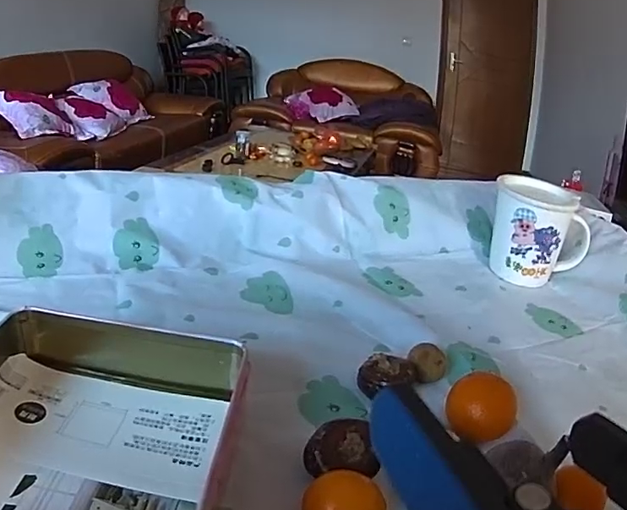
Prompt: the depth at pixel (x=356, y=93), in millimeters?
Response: about 4039mm

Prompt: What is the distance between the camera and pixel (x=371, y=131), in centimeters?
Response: about 354.3cm

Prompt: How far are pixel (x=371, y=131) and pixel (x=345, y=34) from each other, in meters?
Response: about 1.289m

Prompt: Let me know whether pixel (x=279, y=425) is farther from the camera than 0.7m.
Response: no

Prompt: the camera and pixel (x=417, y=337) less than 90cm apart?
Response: yes

